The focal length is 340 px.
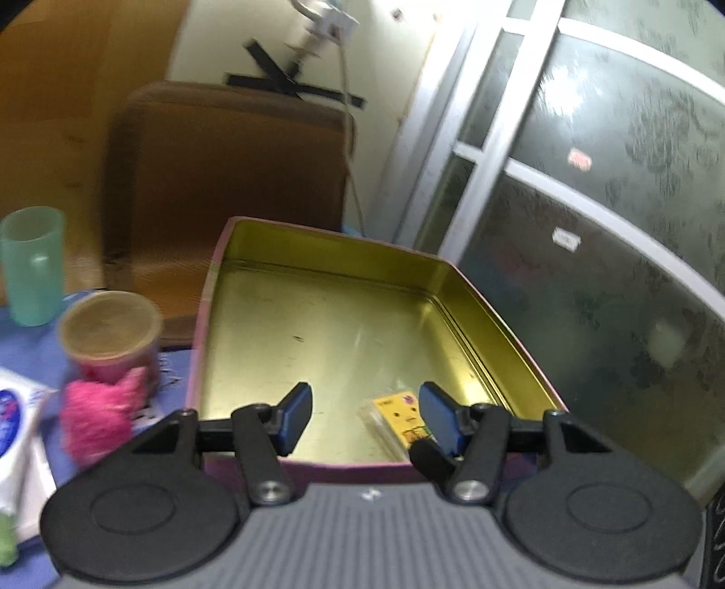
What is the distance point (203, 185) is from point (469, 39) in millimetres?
521

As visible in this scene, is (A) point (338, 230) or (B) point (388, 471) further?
(A) point (338, 230)

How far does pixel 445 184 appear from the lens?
0.57m

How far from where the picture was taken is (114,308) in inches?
8.04

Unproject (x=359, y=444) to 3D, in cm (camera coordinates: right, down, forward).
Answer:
(-0.9, 10.6, 25.1)

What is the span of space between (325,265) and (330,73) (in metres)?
0.29

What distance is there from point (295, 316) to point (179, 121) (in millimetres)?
263

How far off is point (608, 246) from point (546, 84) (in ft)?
0.85

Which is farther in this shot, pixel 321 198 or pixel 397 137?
pixel 397 137

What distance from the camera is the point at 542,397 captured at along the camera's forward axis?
0.944 feet

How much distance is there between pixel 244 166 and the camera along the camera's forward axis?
1.233ft

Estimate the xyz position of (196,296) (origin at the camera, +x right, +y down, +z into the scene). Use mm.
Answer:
(-191, -14, 335)

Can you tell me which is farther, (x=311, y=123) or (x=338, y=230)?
(x=338, y=230)

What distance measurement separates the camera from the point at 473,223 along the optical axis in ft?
1.63

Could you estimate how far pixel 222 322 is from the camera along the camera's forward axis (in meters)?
0.31

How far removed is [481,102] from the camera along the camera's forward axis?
480mm

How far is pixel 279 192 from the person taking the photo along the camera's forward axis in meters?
0.43
